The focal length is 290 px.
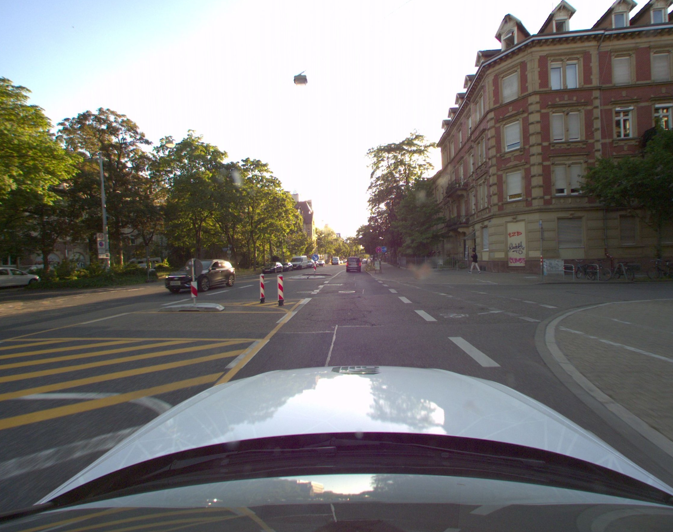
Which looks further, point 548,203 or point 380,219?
point 380,219

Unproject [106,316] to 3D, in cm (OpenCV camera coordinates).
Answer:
(-672, 146, 898)

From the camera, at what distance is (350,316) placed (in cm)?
760

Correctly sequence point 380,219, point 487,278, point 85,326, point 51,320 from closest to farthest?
point 85,326 → point 51,320 → point 487,278 → point 380,219

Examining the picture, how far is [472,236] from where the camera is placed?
2555cm

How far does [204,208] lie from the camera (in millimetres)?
27581

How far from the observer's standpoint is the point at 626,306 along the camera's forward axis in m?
7.54

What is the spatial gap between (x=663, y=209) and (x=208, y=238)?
149ft

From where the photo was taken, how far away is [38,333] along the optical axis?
276 inches

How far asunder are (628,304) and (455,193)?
923 inches

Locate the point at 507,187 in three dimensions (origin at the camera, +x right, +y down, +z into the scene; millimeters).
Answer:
(12498, -5614, 20334)

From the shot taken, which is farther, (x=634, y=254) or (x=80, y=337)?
(x=634, y=254)

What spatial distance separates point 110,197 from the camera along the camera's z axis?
23.6 m

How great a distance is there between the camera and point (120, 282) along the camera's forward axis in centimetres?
2398

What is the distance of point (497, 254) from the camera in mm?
21071

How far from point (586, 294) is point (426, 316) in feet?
24.1

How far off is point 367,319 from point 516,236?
707 inches

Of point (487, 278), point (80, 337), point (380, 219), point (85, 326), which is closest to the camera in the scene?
point (80, 337)

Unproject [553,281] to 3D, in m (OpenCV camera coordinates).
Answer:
(11.42, 0.81, 14.72)

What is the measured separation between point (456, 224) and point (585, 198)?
10597 mm

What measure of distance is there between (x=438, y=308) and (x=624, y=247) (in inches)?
739

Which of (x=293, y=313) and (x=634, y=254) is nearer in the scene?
(x=293, y=313)

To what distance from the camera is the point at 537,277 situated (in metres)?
16.5
